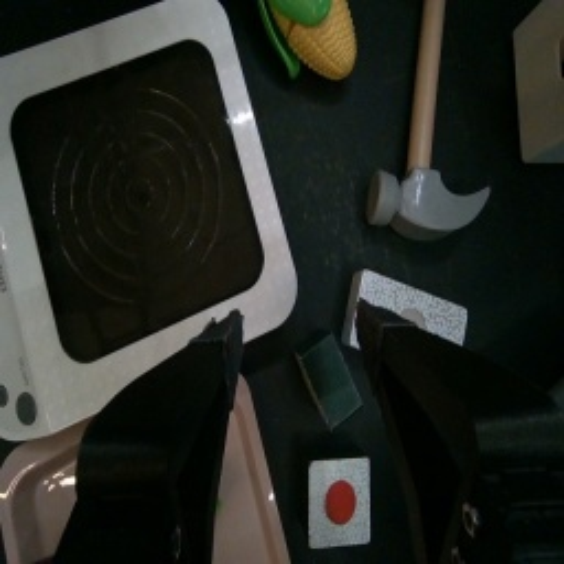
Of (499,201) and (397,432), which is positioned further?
(499,201)

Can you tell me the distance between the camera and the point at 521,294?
245 millimetres

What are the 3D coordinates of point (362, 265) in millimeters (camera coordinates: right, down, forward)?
(55, -9, 235)

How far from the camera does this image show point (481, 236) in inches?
9.68

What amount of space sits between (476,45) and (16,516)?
1.240 feet

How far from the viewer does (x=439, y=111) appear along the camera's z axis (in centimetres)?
25.0

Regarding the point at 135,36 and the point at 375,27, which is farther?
the point at 375,27

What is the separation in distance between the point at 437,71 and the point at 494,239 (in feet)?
0.320

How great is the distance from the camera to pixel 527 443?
0.231ft

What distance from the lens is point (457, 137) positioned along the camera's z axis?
250 millimetres

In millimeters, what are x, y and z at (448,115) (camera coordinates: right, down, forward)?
(122, -92, 251)

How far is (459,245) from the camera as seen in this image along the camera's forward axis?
0.244 meters

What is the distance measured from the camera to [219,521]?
0.211 m

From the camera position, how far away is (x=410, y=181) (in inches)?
8.77

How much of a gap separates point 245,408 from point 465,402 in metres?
0.150

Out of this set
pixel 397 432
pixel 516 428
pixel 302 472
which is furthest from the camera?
pixel 302 472

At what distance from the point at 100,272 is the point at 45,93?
0.080 m

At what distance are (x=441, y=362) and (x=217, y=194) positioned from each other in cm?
14.4

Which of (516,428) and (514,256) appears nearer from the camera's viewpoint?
(516,428)

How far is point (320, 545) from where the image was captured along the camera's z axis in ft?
0.680

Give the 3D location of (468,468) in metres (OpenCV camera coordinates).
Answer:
(0.040, 0.030, 0.074)

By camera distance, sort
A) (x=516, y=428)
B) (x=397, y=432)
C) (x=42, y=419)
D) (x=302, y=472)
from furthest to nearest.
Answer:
(x=302, y=472) → (x=42, y=419) → (x=397, y=432) → (x=516, y=428)

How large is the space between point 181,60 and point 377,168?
137 millimetres
